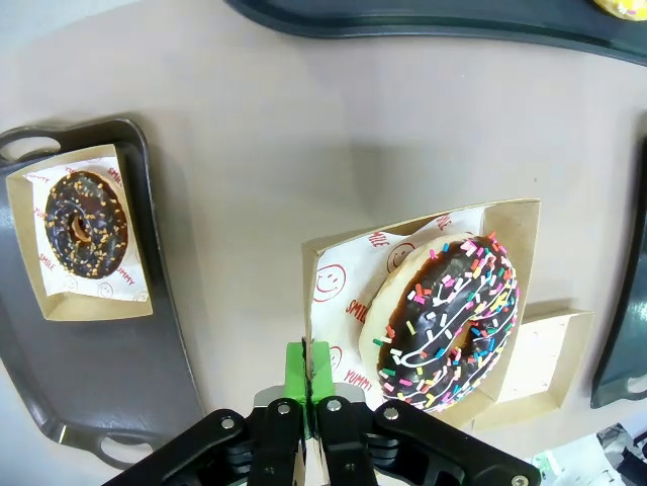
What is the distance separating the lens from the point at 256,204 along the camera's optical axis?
0.302m

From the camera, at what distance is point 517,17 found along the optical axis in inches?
9.55

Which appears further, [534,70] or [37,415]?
[37,415]

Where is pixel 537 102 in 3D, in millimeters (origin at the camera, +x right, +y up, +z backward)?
(202, 135, -274)

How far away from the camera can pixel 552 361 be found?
14.40 inches

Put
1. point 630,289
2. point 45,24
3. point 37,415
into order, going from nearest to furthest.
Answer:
point 45,24 → point 630,289 → point 37,415

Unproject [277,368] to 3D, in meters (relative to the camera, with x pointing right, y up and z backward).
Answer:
(-0.040, -0.119, -0.357)

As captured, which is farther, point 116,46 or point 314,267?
point 116,46

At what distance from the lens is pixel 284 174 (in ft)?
0.967

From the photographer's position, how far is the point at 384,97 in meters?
0.277

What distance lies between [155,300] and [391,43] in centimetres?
30.8

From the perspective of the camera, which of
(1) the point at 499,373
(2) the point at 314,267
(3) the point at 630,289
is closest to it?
(2) the point at 314,267

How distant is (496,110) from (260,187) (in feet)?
0.712

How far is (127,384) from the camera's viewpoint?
355 millimetres

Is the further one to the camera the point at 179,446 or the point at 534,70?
the point at 534,70

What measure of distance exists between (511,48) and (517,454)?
535 millimetres

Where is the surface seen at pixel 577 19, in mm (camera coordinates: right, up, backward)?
(253, 223, -238)

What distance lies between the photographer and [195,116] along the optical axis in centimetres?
27.6

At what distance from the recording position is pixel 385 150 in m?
0.291

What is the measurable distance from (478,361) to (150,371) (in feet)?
1.053

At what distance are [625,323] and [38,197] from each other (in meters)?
0.660

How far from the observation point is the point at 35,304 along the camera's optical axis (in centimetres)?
32.2

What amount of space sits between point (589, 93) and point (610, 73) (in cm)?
4.2
